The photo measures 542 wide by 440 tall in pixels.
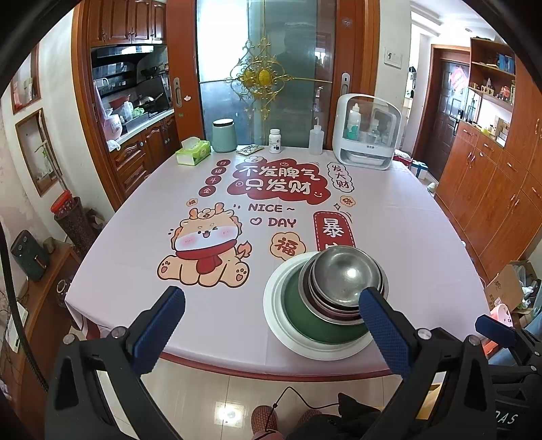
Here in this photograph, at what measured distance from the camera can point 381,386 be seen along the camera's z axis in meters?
0.743

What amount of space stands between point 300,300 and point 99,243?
0.582m

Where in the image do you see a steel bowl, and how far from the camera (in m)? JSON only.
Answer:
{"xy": [345, 273], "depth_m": 0.304}

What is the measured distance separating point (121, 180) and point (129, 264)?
1303 mm

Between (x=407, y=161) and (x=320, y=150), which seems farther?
(x=407, y=161)

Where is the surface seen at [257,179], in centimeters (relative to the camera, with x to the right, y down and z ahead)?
(-4.1, -17.2, 69.4)

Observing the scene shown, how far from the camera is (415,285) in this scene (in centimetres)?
38.3

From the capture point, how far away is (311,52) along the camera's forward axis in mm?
636

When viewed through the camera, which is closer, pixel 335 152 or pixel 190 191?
pixel 190 191

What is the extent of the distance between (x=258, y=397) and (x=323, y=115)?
4.464 ft

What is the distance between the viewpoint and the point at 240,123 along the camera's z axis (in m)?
0.893

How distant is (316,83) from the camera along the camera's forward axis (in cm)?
73.4

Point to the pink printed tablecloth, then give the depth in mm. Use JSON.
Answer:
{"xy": [209, 244], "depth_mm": 478}

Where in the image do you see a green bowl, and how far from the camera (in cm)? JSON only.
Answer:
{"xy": [305, 321], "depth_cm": 29.9}

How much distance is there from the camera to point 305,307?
0.312 meters

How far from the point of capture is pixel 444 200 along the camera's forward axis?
1.709 m

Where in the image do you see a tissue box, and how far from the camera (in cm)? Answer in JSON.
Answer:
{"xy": [193, 152], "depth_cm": 75.4}

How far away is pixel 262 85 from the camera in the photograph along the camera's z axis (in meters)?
0.756

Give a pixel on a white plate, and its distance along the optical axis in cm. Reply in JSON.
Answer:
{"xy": [274, 312], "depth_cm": 33.9}

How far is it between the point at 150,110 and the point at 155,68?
672 mm

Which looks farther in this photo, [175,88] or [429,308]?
[175,88]

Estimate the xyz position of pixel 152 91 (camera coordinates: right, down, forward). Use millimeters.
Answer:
(-1315, -1550, 1675)
